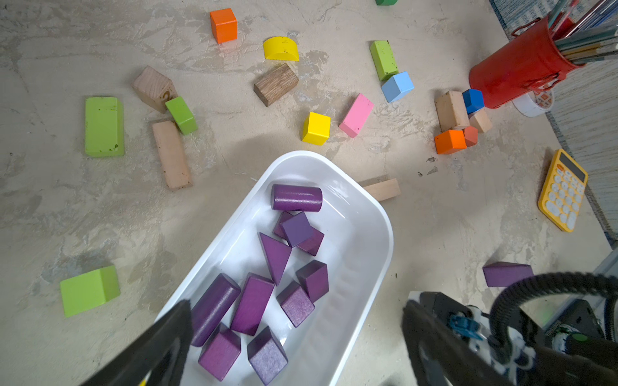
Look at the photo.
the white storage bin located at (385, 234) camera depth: 9.5 inches.
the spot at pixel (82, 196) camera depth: 8.9 inches.
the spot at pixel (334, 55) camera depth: 13.5 inches.
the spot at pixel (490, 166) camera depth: 15.3 inches.
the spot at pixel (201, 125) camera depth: 10.6 inches.
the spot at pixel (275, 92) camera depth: 11.4 inches.
